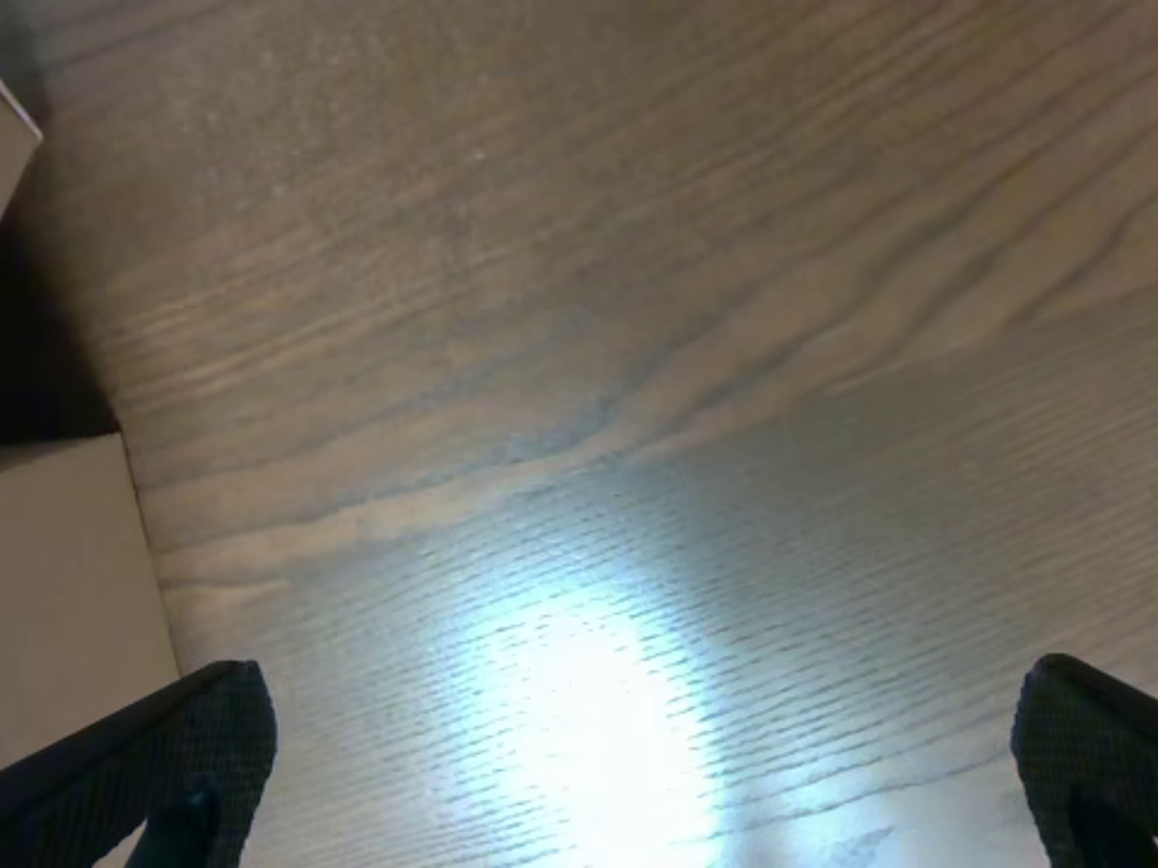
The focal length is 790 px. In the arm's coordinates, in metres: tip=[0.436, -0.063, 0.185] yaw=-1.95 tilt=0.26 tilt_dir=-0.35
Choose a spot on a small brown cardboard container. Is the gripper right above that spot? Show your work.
Small brown cardboard container: at (22, 630)
Going straight down, the gripper lands at: (646, 437)
Gap right in the picture ~ -0.188 m
Gap up in the picture ~ -0.049 m
Picture right, in the arm's axes = (cos(yaw), sin(yaw)) = (cos(-1.95), sin(-1.95)) = (-0.370, -0.929)
Picture up, in the arm's axes = (-sin(yaw), cos(yaw)) = (0.929, -0.370)
Move = gap right * picture right + gap up * picture up = -0.188 * (-0.370, -0.929) + (-0.049) * (0.929, -0.370) = (0.024, 0.193) m
Target = tip + move = (0.436, -0.063) + (0.024, 0.193) = (0.460, 0.130) m
Length of the move = sqrt(0.024**2 + 0.193**2) = 0.194 m
Lined up (within 0.02 m)? 0.194 >= 0.02, so no
